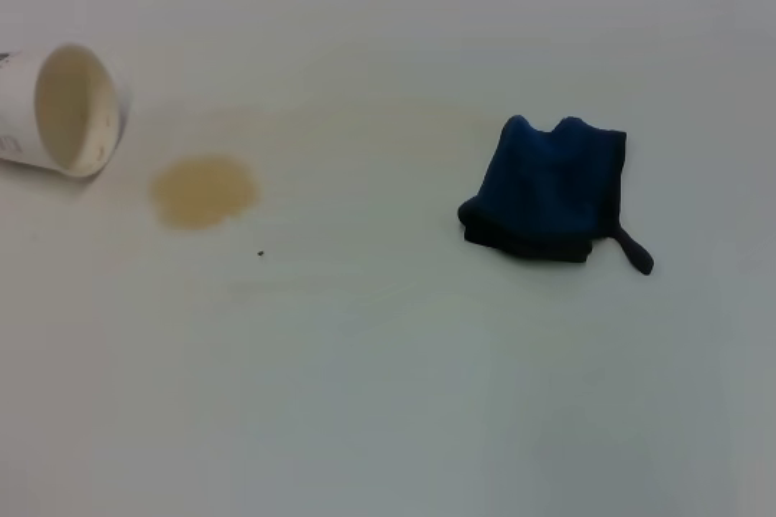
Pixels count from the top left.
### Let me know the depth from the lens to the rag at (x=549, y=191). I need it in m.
0.608 m

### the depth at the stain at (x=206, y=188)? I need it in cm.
62.7 cm

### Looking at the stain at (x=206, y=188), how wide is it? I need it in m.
0.074 m

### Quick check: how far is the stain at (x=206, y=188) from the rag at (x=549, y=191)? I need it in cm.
24.4 cm

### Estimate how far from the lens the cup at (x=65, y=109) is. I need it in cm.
61.8 cm

